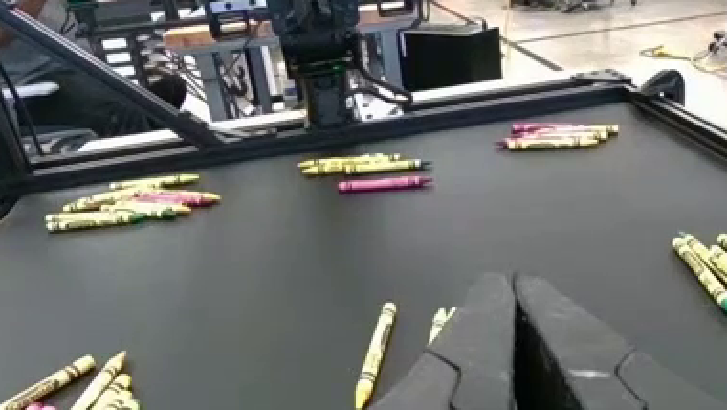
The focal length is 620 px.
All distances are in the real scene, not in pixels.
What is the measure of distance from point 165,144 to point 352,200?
0.998 feet

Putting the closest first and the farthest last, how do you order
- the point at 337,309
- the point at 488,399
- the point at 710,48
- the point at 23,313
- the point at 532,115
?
1. the point at 488,399
2. the point at 337,309
3. the point at 23,313
4. the point at 532,115
5. the point at 710,48

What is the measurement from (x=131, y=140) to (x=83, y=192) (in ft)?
0.422

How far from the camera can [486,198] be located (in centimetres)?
54.8

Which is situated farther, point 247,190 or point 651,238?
point 247,190

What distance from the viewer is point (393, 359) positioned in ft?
1.199

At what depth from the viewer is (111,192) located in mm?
688

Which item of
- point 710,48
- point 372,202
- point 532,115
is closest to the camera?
point 372,202

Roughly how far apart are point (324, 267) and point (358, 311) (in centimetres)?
7.3

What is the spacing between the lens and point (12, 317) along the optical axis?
1.615ft

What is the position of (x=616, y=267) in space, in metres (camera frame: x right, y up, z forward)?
(0.176, -0.043, 0.411)

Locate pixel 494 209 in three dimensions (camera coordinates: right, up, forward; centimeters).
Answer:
(11.3, -0.4, 52.4)

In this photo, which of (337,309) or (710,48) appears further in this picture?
(710,48)

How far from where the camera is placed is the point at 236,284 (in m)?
0.481

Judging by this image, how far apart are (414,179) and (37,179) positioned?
0.438 m

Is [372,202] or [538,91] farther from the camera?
[538,91]

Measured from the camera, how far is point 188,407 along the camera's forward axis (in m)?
0.361

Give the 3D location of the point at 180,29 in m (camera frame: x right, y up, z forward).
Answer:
(-0.542, 0.529, 1.964)

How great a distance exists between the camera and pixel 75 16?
204.3 centimetres

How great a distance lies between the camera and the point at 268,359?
1.274 ft

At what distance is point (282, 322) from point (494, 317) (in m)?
0.348

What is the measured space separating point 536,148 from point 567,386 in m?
0.598

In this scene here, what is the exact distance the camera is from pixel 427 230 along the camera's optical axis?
0.508m
